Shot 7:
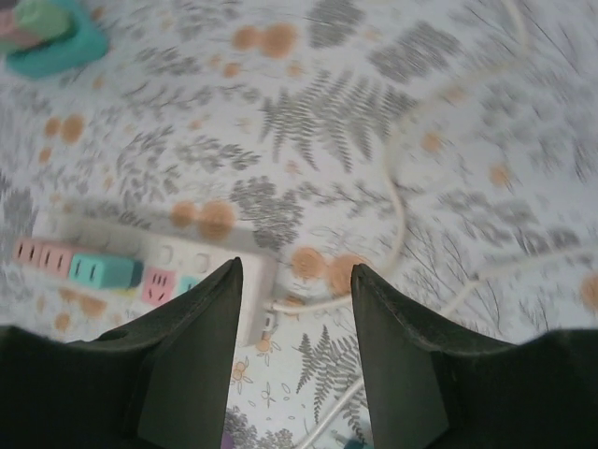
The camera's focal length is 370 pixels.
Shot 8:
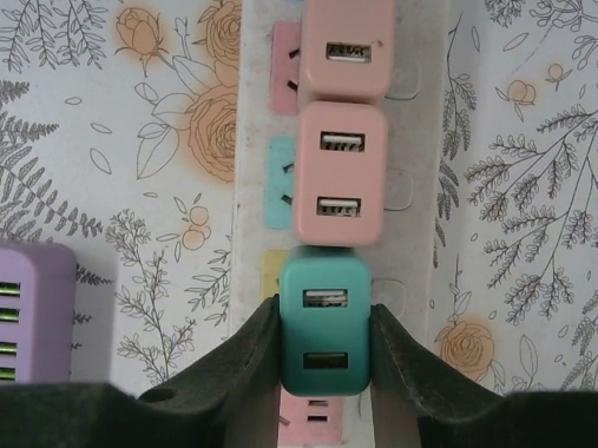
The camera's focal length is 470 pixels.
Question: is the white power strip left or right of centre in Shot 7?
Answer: left

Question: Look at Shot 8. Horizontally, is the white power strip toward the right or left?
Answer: right

